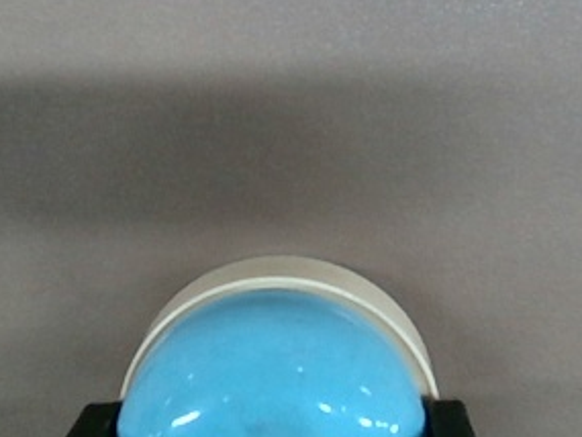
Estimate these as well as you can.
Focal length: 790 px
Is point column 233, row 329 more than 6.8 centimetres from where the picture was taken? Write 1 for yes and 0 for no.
1

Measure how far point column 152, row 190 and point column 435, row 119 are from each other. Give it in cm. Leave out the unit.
5.7

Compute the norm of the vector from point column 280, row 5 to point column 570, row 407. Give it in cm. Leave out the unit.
10.0

